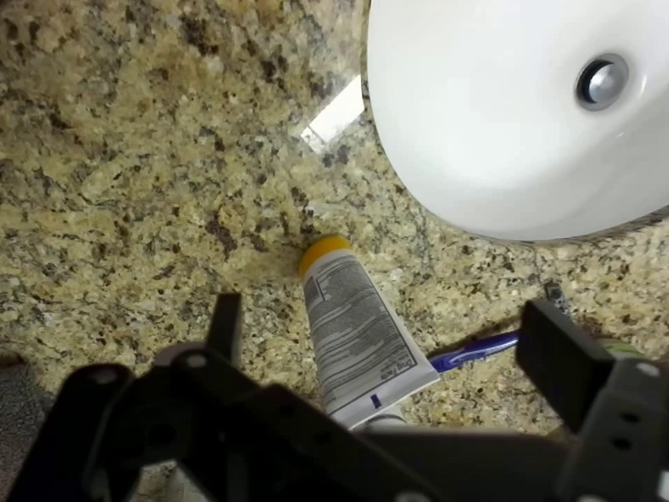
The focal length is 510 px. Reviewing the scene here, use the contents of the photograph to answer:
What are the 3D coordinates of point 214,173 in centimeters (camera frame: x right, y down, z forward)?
(-8.2, -5.3, 34.3)

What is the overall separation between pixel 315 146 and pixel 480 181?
13.3 centimetres

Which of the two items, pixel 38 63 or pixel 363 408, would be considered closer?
pixel 363 408

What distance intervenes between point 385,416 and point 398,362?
15.5cm

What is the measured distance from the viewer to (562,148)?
40.6 centimetres

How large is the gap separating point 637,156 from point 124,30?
390mm

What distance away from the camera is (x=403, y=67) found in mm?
341

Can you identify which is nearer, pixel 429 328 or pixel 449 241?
pixel 449 241

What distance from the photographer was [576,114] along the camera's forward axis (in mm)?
394

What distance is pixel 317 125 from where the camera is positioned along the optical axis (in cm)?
34.3

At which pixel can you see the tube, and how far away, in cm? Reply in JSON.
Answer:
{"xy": [357, 328], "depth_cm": 28.3}

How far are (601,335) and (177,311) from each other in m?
0.363

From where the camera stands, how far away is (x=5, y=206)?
32.7 centimetres

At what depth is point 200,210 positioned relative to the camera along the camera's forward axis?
0.353 meters

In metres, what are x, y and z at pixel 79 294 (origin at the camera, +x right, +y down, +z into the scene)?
(-0.188, 0.032, 0.363)

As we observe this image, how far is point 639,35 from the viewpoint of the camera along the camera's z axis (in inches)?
14.66

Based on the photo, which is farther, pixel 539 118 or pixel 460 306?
pixel 460 306

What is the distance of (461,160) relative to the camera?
383mm
